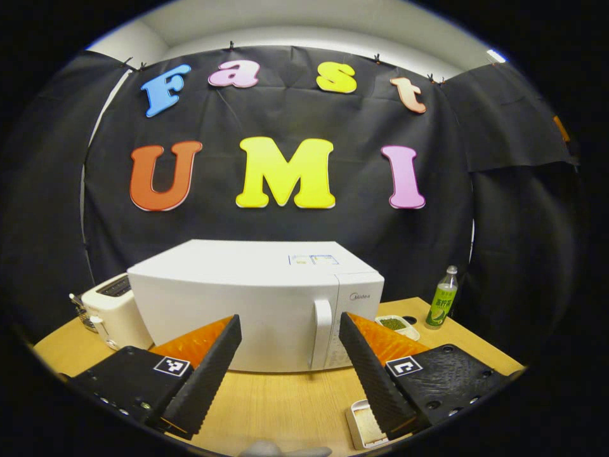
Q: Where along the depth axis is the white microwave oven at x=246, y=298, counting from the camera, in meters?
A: 0.229
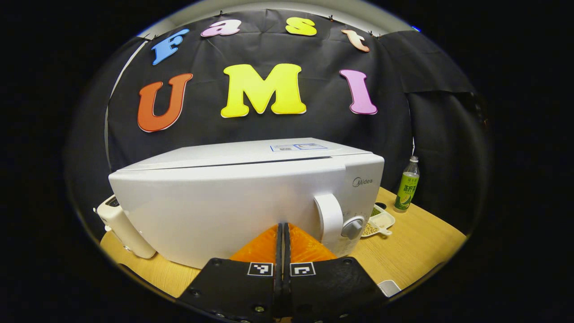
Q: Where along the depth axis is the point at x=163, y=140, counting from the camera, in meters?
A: 0.403
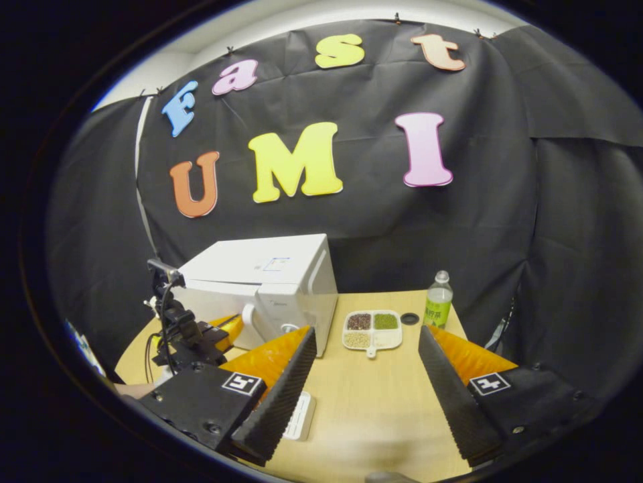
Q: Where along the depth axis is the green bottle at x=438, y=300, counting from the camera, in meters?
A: 0.400
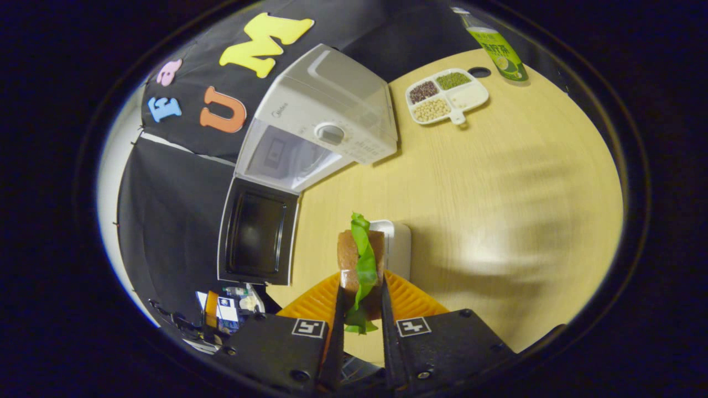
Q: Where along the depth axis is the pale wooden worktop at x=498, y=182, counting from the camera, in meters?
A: 0.161
